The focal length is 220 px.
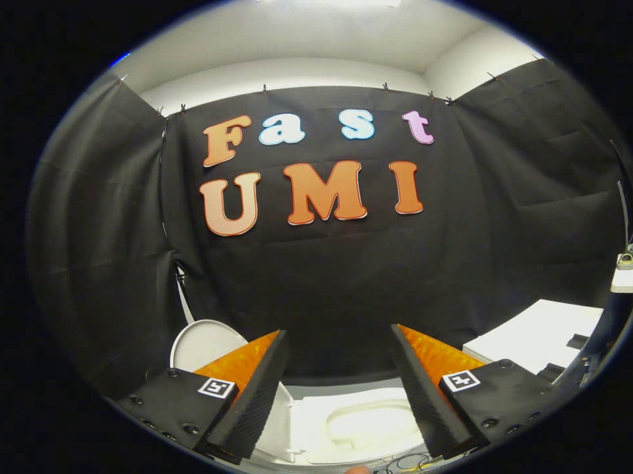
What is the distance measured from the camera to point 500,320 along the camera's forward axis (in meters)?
1.06

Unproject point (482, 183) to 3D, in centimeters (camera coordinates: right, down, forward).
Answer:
(112.1, -44.5, 111.5)

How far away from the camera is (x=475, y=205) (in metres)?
1.11

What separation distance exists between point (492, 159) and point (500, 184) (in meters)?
0.21

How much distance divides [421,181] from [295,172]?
691mm

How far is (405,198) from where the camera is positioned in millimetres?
1065

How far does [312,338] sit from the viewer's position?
3.634ft

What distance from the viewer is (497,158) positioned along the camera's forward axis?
37.88 inches

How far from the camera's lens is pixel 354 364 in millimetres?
1133

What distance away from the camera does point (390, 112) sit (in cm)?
106.5

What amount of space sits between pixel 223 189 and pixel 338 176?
0.58 metres

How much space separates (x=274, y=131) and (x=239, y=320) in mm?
1216

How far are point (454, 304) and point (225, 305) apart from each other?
1.39m

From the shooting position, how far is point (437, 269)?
109.3cm

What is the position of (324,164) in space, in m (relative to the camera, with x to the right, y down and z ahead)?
(0.031, -0.417, 1.033)

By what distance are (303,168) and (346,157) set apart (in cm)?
23.2

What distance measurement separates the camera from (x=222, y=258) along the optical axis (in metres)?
1.05

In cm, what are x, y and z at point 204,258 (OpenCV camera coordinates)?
(-61.7, 12.7, 107.2)
